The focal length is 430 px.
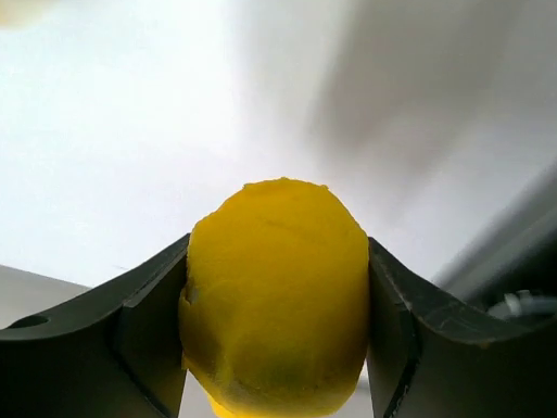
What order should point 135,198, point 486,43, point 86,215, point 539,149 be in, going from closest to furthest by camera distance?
point 486,43
point 539,149
point 135,198
point 86,215

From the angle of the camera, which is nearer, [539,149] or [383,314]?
[383,314]

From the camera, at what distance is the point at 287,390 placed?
0.331 feet

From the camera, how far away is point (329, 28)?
0.16 m

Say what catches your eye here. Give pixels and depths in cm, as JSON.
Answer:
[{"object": "yellow fruit", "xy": [274, 308], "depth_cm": 10.2}]

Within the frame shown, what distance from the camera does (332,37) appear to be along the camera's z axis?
161mm

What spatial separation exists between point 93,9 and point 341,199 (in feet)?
0.50

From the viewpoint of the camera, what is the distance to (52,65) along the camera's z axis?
0.664ft

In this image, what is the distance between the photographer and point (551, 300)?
0.26 metres

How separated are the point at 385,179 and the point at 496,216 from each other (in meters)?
0.07

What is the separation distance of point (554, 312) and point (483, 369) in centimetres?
25.0

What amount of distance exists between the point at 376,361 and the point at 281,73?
0.398 feet

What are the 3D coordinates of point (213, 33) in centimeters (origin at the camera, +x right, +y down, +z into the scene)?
(-2.6, -7.1, 17.0)

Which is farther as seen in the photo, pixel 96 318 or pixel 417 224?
pixel 417 224

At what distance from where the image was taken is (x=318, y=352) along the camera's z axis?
4.01 inches

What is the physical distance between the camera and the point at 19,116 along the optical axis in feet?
0.79

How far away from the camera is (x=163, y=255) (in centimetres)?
12.2

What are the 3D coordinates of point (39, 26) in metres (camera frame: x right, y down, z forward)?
(-0.103, -0.079, 0.184)
